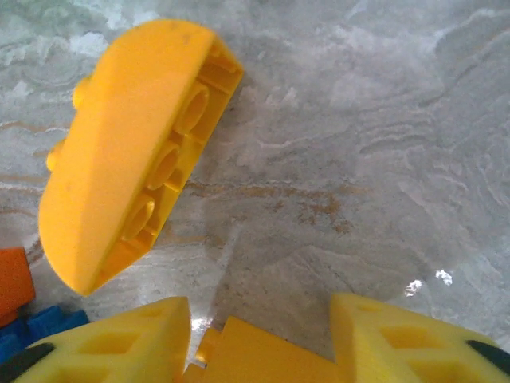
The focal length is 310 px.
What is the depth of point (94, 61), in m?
0.093
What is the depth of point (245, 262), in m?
0.096
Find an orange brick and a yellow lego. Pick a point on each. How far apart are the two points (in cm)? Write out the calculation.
Orange brick: pixel (17, 285), depth ≈ 10.5 cm
Yellow lego: pixel (158, 91), depth ≈ 6.0 cm
Difference in the image plane ≈ 8.1 cm
Depth difference = 10.5 - 6.0 = 4.5 cm
Total distance = √(difference in the image plane² + depth difference²) = √(8.1² + 4.5²) = 9.3 cm
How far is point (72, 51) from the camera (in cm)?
9.4
